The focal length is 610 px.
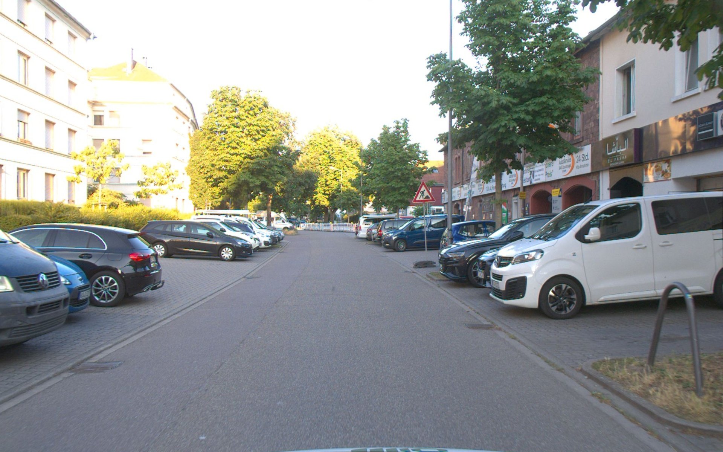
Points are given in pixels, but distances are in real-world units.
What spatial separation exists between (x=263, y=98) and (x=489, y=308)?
28.8 metres

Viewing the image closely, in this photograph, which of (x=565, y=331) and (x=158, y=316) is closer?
(x=565, y=331)

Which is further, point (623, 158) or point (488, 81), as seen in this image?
point (623, 158)

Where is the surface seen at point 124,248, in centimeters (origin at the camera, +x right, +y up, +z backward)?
(-454, -46, -1136)

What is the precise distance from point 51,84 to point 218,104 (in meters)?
10.6

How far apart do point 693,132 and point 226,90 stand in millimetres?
28062

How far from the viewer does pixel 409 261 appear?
79.3ft

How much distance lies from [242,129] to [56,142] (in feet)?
37.3

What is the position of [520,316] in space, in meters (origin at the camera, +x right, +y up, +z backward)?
(2.57, -1.50, -10.21)

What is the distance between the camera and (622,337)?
316 inches

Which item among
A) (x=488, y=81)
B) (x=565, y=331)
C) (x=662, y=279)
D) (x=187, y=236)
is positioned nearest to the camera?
(x=565, y=331)

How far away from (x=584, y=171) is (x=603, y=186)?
5.93ft

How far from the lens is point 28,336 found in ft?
21.8

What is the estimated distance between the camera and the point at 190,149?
76723 millimetres

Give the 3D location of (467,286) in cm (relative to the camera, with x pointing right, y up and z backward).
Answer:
(248, -150, -1507)

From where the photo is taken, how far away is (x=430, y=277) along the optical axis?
1783 cm

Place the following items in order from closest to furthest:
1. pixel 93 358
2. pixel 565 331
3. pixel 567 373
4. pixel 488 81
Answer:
pixel 567 373 < pixel 93 358 < pixel 565 331 < pixel 488 81

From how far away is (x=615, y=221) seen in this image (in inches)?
457

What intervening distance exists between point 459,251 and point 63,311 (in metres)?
9.93

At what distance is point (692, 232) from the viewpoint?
1002cm

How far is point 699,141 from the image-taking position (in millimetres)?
15735

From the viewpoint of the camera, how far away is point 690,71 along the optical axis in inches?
667

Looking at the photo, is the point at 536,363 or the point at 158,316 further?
the point at 158,316
